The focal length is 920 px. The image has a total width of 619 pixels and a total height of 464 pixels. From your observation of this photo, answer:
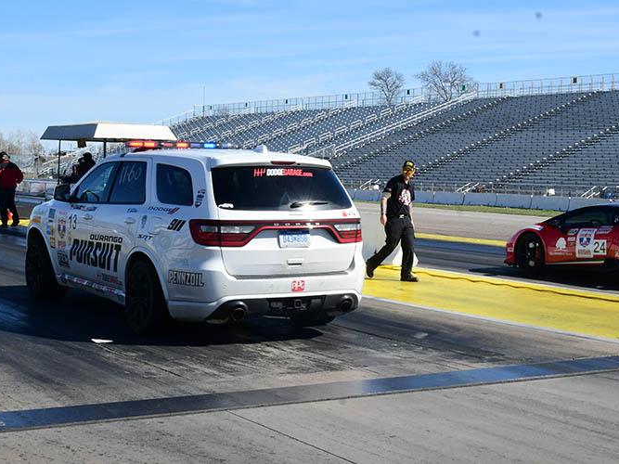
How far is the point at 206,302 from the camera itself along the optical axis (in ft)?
26.7

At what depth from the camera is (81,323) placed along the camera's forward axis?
9687mm

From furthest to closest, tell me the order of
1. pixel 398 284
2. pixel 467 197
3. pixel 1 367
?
1. pixel 467 197
2. pixel 398 284
3. pixel 1 367

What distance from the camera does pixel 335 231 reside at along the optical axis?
8670mm

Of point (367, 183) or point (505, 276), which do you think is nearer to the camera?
point (505, 276)

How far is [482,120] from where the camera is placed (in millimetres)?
61143

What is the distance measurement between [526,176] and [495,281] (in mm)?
33281

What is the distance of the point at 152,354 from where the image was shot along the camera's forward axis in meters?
8.19

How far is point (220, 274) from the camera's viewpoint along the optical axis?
26.5 ft

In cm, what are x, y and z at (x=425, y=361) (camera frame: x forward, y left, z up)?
(798, -101, -113)

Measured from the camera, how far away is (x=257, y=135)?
75.6 meters

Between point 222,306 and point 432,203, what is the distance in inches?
1455

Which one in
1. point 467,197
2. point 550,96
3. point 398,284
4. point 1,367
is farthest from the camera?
point 550,96

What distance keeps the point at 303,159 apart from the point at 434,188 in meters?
40.4

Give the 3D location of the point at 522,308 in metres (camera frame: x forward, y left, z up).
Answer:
(11.16, -2.61, -0.94)

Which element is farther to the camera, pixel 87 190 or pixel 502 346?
pixel 87 190

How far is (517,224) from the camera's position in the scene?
98.8 feet

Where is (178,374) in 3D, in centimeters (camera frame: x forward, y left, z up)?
(739, 104, -114)

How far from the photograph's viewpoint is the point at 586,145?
1922 inches

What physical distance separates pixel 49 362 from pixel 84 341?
944mm

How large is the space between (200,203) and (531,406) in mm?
3488

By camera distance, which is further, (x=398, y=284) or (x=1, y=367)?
(x=398, y=284)

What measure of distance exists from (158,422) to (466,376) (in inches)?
104
